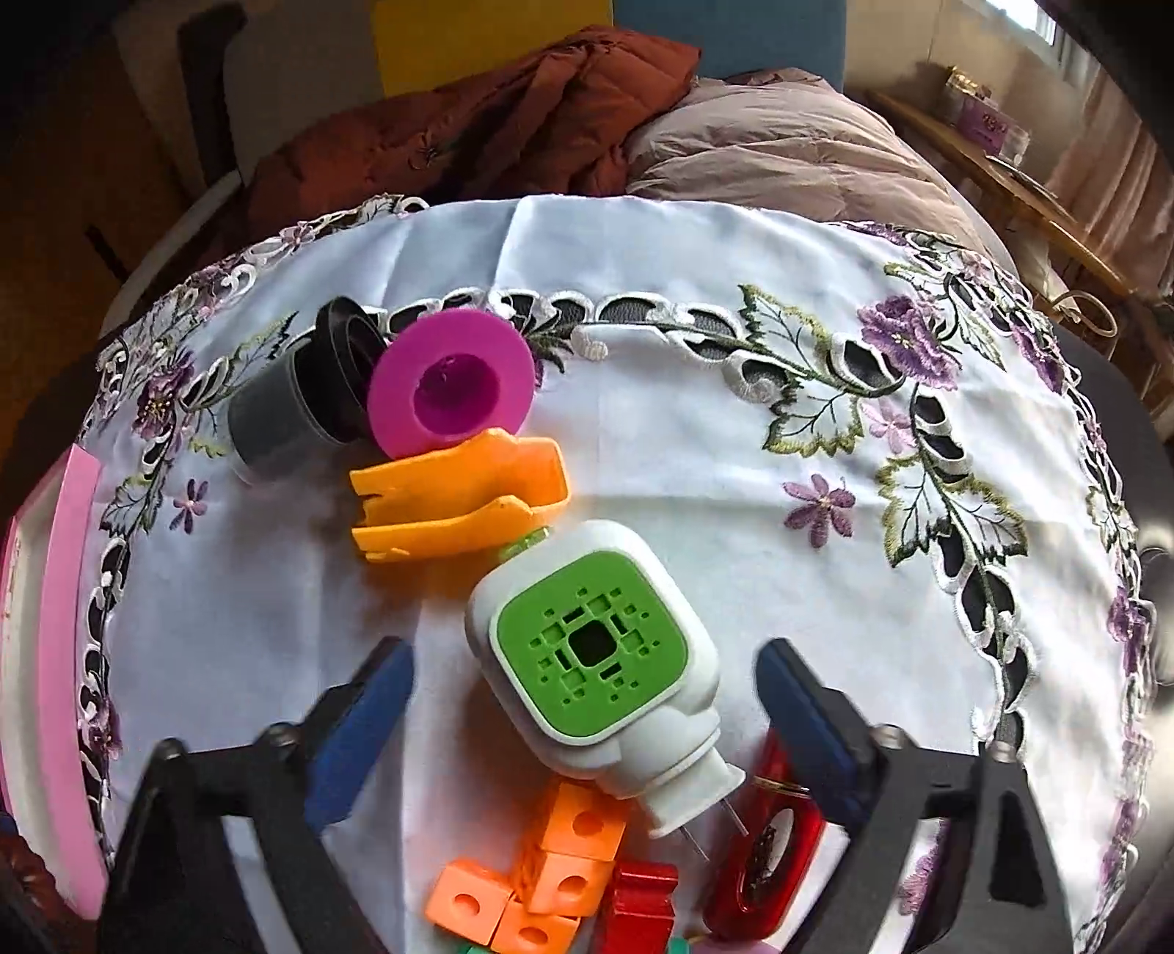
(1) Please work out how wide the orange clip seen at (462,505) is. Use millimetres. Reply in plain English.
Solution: The orange clip seen at (462,505) has a width of 32 mm.
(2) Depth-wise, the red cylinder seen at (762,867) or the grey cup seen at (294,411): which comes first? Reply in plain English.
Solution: In the comparison between the red cylinder seen at (762,867) and the grey cup seen at (294,411), the closer to the camera is the red cylinder.
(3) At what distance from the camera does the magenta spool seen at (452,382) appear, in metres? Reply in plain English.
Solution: From the viewpoint of this photo, the magenta spool seen at (452,382) is 0.140 m away.
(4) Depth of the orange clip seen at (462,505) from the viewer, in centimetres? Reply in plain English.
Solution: From the viewpoint of this photo, the orange clip seen at (462,505) is 12.6 cm away.
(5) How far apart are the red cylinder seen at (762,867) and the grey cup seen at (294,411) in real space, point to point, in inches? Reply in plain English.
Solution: The real-world distance between the red cylinder seen at (762,867) and the grey cup seen at (294,411) is approximately 7.6 in.
